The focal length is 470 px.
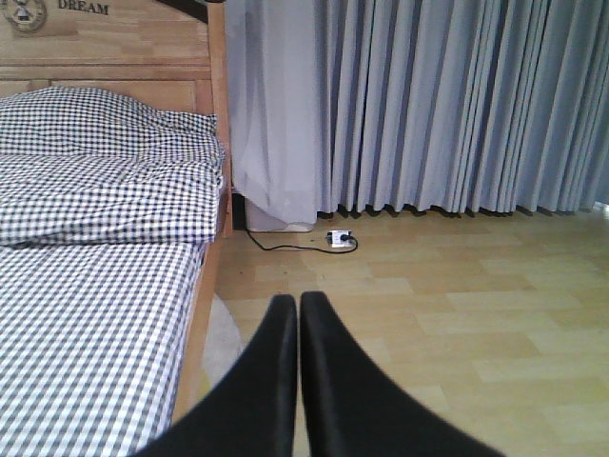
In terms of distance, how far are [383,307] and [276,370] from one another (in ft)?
5.665

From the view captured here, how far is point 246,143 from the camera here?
2139 mm

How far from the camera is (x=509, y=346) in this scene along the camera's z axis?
5.147ft

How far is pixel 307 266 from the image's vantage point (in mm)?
2010

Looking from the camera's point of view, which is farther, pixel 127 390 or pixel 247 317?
pixel 247 317

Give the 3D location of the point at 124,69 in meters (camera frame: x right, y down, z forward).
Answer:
(-0.678, -0.552, 1.897)

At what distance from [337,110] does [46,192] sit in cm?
140.2

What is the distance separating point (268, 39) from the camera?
198.8cm

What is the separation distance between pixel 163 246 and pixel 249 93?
1136 millimetres

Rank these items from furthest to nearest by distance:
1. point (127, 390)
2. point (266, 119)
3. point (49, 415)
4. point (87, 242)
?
point (266, 119), point (87, 242), point (127, 390), point (49, 415)

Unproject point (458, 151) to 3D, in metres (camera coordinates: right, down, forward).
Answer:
(0.813, -0.276, 2.356)

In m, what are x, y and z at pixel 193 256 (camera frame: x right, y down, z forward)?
(-0.247, 0.121, 1.158)

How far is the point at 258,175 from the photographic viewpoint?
7.006 ft

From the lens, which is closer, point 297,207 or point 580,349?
point 580,349

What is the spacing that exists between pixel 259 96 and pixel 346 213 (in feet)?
2.656

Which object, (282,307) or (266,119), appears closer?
(282,307)

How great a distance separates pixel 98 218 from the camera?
3.744 ft

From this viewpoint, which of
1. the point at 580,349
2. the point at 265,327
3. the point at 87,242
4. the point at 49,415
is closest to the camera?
the point at 265,327

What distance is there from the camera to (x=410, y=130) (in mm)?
2312

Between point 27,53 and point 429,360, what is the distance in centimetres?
184.4

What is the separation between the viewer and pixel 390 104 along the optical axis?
2269 millimetres

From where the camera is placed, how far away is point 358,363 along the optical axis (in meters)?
0.089

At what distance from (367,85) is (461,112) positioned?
49.1 cm
